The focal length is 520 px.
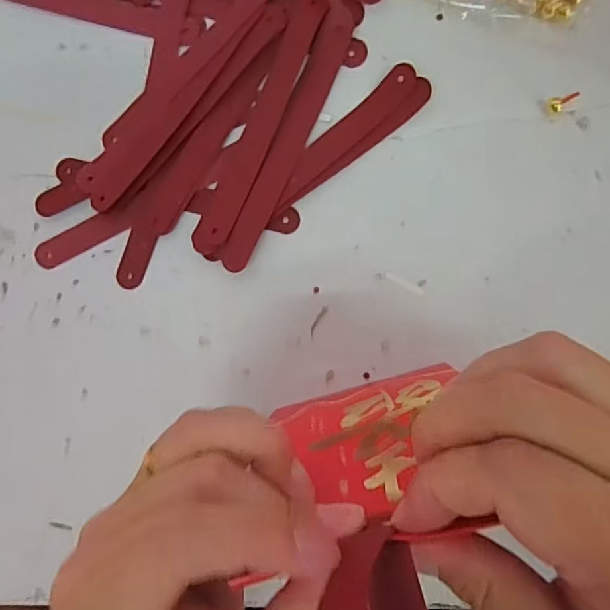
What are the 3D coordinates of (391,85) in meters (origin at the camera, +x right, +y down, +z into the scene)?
(0.040, -0.103, 0.243)

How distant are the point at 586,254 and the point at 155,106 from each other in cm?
21.9

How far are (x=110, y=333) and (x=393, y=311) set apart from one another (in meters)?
0.14

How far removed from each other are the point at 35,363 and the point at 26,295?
0.04 meters

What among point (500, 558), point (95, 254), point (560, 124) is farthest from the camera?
point (95, 254)

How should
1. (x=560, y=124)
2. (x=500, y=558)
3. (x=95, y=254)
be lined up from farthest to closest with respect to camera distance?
(x=95, y=254) → (x=560, y=124) → (x=500, y=558)

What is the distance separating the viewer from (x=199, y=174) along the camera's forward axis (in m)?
0.26

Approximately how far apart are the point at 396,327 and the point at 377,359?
0.02m

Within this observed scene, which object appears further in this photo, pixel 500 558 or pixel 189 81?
pixel 189 81

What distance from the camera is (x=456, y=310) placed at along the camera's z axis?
0.24 m

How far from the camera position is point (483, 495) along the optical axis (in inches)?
4.70

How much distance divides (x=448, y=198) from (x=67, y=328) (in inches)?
7.99

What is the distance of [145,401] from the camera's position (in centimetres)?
26.0

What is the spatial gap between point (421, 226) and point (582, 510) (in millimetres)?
158

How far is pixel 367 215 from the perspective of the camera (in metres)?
0.25

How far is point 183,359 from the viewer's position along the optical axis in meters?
0.26

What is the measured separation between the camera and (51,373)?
266 millimetres

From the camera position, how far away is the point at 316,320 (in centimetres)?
24.9

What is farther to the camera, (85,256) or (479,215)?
(85,256)

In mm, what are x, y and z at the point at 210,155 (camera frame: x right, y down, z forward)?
(-47, -74, 255)

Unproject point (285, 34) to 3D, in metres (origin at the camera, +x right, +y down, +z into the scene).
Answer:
(-0.010, -0.132, 0.250)

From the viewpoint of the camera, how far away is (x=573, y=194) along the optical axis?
0.771 ft

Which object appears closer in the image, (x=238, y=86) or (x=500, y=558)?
(x=500, y=558)
